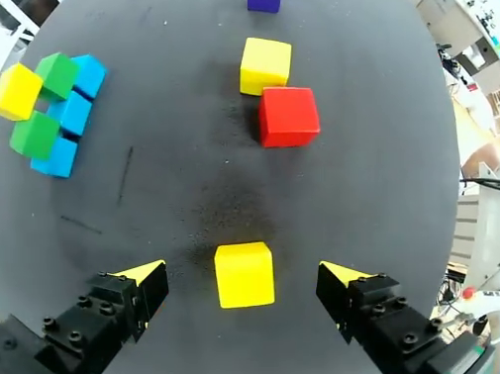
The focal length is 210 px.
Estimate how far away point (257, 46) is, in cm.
11.0
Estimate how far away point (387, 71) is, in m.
0.146
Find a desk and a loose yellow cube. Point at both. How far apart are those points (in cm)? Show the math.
Desk: pixel (360, 144), depth ≈ 13.9 cm
Loose yellow cube: pixel (246, 275), depth ≈ 10.0 cm
Difference in the image plane ≈ 11.8 cm
Depth difference = 13.9 − 10.0 = 3.9 cm
Total distance = √(difference in the image plane² + depth difference²) = √(11.8² + 3.9²) = 12.4 cm
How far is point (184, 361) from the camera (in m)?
0.123
